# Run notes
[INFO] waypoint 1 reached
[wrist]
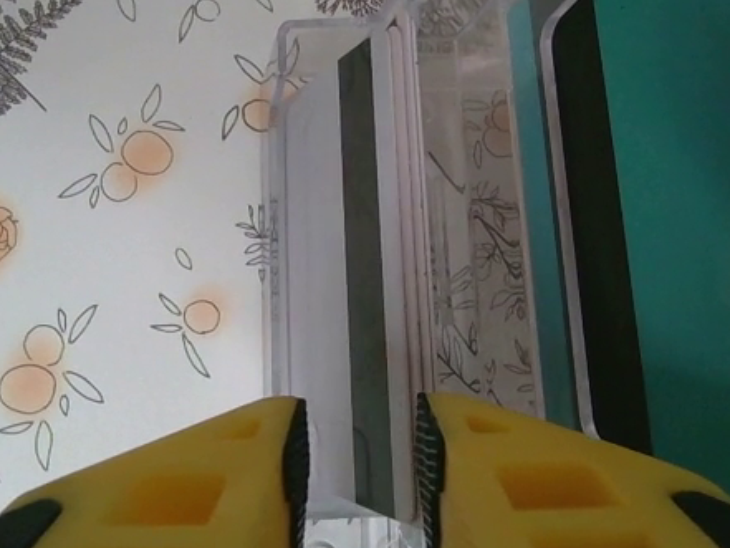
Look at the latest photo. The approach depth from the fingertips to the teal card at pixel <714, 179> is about 1.0 centimetres.
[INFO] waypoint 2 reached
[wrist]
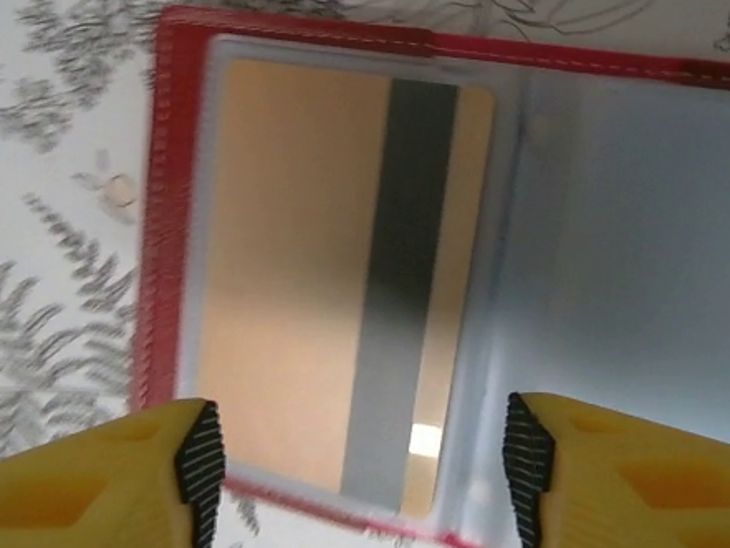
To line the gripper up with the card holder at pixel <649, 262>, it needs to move 4.9 centimetres to the right.
